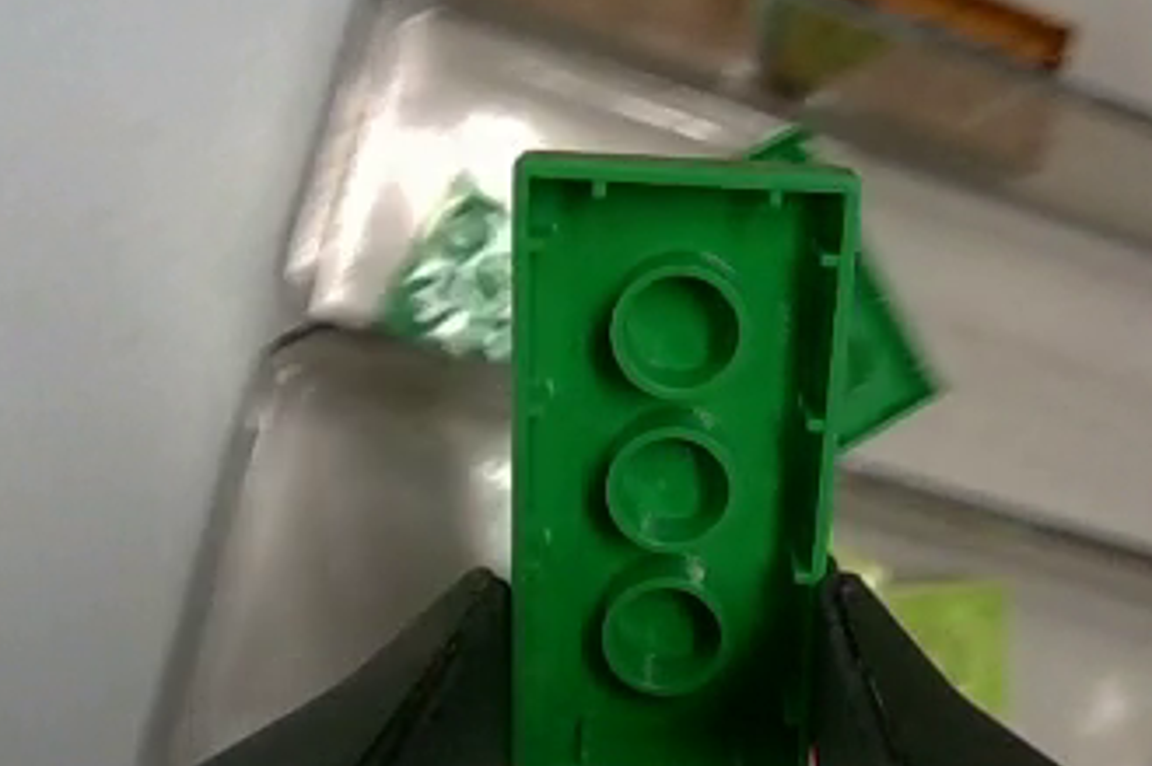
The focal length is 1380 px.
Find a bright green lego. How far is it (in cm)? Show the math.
Position in the image: (677, 285)
Edge pixels: (516, 466), (831, 466)
Apparent size = 831 - 516 = 315 px
Actual size ~ 3.1 cm
Depth = focal length * actual size / apparent size = 1380 * 3.1 / 315 = 13.6 cm
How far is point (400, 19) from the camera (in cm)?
27.9
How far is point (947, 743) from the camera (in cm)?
9.6
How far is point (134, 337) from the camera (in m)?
0.264
